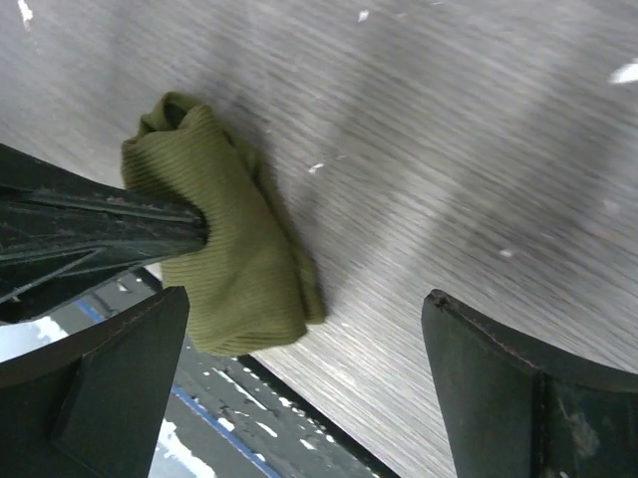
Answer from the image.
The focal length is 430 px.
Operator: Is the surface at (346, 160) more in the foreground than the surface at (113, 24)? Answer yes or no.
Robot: Yes.
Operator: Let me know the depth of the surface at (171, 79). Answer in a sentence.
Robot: The surface at (171, 79) has a depth from the camera of 0.195 meters.
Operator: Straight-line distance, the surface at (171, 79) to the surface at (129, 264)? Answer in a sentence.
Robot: The 3D distance between the surface at (171, 79) and the surface at (129, 264) comes to 0.088 meters.
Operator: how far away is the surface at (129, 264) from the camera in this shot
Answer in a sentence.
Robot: The estimated depth of the surface at (129, 264) from the camera is 0.167 meters.
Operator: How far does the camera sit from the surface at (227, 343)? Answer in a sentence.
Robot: The surface at (227, 343) is at a depth of 0.181 meters.
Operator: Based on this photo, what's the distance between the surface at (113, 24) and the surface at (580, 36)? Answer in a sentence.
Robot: The surface at (113, 24) and the surface at (580, 36) are 0.193 meters apart.
